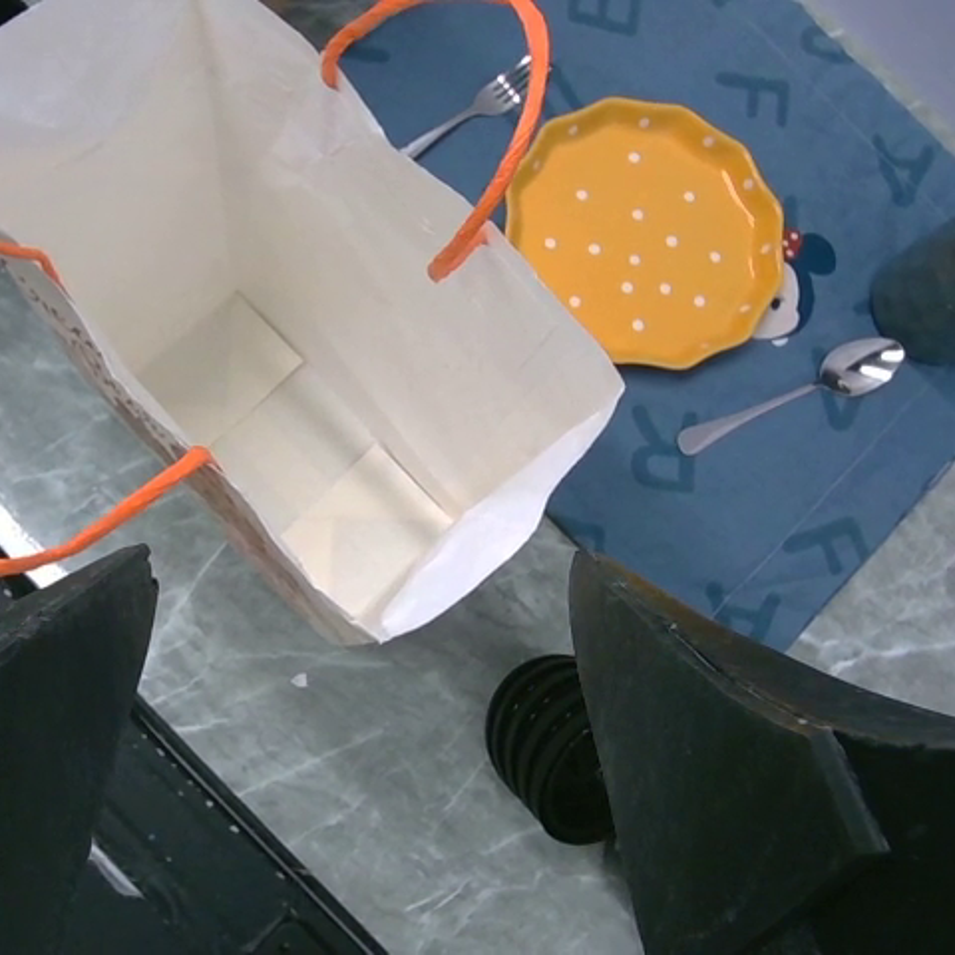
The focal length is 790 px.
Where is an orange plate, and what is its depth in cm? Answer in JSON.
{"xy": [641, 209], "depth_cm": 54.1}
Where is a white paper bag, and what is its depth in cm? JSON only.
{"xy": [231, 219], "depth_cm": 41.8}
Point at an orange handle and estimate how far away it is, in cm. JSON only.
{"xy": [160, 488], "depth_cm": 20.6}
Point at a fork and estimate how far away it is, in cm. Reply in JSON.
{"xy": [500, 94], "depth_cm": 55.3}
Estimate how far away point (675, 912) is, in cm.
9.4
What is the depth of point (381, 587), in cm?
48.9
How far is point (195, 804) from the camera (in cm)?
45.5
